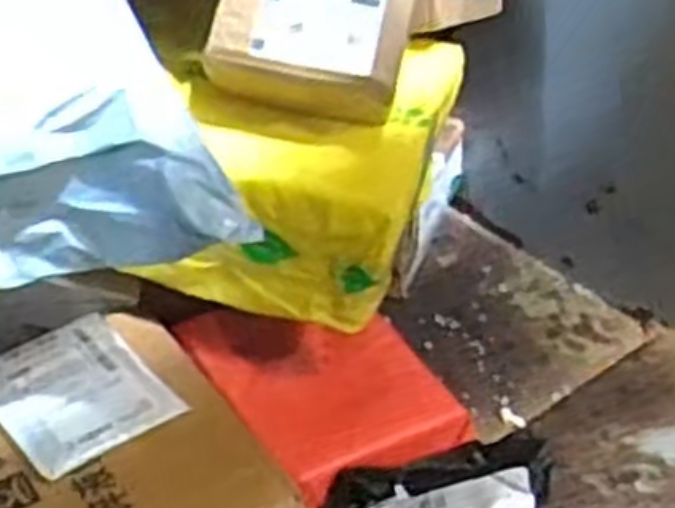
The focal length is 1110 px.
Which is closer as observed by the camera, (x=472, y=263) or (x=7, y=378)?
(x=7, y=378)

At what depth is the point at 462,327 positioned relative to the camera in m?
0.996

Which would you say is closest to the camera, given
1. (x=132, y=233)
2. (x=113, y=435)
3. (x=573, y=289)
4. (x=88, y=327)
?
(x=132, y=233)

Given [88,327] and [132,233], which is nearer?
[132,233]

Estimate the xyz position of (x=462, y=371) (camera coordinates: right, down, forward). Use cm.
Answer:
(10.3, 9.9, 94.9)

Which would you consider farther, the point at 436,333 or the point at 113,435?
the point at 436,333

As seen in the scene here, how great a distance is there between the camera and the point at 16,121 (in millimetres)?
549

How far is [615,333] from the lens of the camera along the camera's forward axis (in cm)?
99.5

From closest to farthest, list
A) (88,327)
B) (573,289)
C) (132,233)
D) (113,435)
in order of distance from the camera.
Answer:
(132,233)
(113,435)
(88,327)
(573,289)

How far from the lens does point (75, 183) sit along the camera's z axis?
1.924 ft

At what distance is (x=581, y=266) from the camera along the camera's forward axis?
3.389ft

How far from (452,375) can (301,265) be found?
26.9 cm

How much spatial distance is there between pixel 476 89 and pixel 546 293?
19.6cm

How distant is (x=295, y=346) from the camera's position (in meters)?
0.822

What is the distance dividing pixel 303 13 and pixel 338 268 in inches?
6.37

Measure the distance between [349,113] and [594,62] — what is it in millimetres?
299

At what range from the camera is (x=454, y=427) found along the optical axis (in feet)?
2.625

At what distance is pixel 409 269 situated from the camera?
1012mm

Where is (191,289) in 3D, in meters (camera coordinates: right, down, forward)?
(-0.102, 0.025, 0.772)

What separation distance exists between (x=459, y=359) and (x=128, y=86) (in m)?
0.477

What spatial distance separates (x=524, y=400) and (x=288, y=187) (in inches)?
13.09

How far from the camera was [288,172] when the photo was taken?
0.692 meters

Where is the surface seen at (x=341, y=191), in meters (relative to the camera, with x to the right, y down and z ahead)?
(0.001, -0.038, 0.692)
